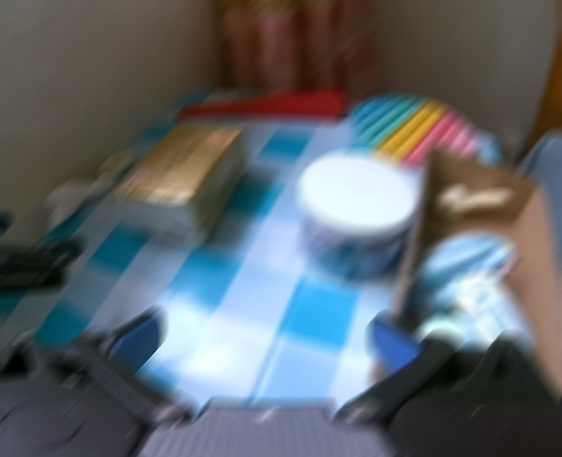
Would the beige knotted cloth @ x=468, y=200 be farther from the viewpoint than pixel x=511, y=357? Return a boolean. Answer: True
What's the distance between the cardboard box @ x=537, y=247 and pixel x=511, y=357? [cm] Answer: 23.7
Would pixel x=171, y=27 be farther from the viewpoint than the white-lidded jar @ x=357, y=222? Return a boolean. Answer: True
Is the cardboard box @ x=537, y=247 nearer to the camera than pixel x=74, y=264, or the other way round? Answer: cardboard box @ x=537, y=247
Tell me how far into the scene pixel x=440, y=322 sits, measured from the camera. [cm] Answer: 19.0
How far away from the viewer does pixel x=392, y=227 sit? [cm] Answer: 22.8
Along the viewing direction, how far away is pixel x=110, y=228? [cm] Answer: 33.9
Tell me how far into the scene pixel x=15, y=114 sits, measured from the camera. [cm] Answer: 25.9
